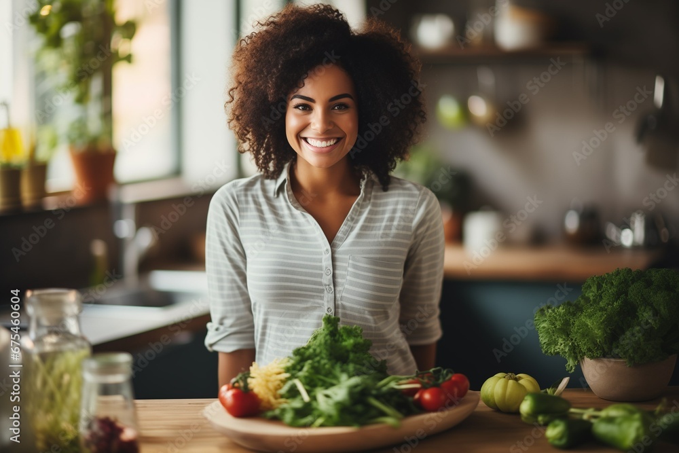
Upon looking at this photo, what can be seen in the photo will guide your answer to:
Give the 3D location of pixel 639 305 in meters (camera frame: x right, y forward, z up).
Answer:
(0.55, 1.38, -0.14)

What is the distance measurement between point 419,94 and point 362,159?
22 cm

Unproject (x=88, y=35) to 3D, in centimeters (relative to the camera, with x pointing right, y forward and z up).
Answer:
(-89, 269, 67)

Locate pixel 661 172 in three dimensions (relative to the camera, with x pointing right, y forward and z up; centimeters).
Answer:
(168, 398, 28)

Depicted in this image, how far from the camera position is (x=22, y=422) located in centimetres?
111

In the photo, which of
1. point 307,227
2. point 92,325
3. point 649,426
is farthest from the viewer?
point 92,325

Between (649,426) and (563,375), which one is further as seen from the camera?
(563,375)

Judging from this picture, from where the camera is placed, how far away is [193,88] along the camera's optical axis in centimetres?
376

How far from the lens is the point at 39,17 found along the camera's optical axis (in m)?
2.44

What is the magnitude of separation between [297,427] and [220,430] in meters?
0.14

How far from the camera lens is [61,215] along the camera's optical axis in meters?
2.67

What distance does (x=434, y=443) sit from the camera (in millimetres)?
1269

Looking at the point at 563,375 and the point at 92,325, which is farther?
the point at 563,375

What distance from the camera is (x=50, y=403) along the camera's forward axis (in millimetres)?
1125

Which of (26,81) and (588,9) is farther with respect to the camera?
(588,9)

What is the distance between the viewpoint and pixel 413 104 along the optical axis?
1828 millimetres

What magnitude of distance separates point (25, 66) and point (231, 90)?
46.2 inches

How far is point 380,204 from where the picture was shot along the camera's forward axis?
171 cm

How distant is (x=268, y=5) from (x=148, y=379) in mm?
2378

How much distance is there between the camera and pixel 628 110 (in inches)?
159

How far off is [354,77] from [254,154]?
1.02 feet

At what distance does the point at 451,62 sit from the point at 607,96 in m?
0.85

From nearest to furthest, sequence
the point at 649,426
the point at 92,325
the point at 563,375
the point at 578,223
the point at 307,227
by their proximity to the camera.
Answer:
the point at 649,426
the point at 307,227
the point at 92,325
the point at 563,375
the point at 578,223
